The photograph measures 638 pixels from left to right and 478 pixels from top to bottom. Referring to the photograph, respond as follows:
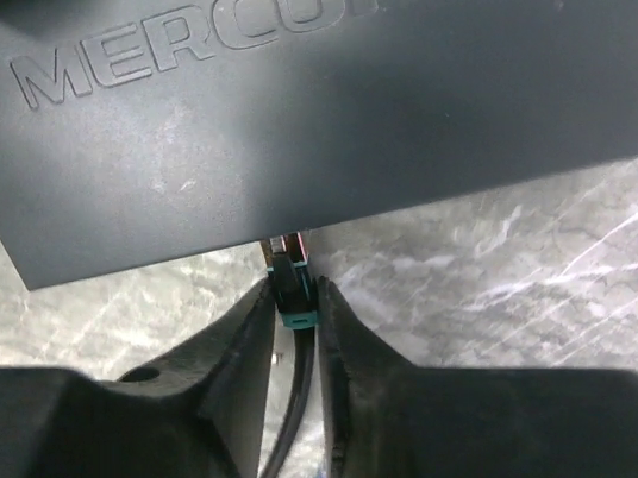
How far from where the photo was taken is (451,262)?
0.145 meters

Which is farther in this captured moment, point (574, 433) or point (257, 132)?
point (257, 132)

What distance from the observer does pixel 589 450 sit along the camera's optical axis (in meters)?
0.031

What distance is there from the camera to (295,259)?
13.7 centimetres

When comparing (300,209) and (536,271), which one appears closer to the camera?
(300,209)

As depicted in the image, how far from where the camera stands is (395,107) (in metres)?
0.103

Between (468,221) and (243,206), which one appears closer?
(243,206)

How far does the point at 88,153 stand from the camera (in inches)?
4.29

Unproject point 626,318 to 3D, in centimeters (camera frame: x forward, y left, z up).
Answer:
(15.1, -9.8, -2.5)

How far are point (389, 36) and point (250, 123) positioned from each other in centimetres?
3.5

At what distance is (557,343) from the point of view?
0.156 m

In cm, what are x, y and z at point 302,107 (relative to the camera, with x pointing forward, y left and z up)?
(10.4, 0.4, 2.9)

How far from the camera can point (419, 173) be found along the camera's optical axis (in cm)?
10.8

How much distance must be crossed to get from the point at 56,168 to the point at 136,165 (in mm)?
20

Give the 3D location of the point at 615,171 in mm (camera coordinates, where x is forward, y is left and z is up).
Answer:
(132, -84, 19)

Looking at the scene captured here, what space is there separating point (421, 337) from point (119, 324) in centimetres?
10.3

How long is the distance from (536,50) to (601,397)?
8.3cm

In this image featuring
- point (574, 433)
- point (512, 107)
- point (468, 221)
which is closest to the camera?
point (574, 433)

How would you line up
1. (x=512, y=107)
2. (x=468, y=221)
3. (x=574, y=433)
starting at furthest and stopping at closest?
(x=468, y=221) → (x=512, y=107) → (x=574, y=433)

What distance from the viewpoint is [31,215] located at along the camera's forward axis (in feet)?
0.380

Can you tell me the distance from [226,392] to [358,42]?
0.074 metres

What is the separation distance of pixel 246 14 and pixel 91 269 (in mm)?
75

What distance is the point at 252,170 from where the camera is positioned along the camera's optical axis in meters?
0.110
